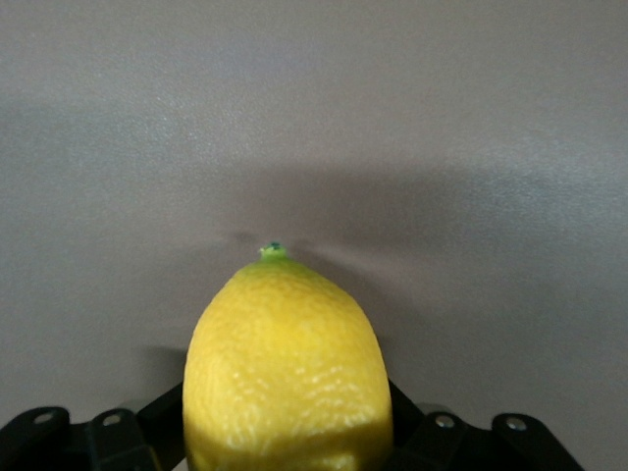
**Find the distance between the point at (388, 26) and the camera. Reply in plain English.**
Measured from the camera, the point at (388, 26) is 0.136 m away.

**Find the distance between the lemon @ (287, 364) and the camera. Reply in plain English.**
Measured from the camera, the lemon @ (287, 364) is 0.099 m away.

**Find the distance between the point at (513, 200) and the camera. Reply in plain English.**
Measured from the camera, the point at (513, 200) is 0.148 m away.

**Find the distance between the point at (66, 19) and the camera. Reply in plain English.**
Measured from the camera, the point at (66, 19) is 0.134 m away.

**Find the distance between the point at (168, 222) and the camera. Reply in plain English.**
Measured from the camera, the point at (168, 222) is 0.147 m away.

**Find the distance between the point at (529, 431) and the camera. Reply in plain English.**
Measured from the camera, the point at (529, 431) is 0.097 m away.

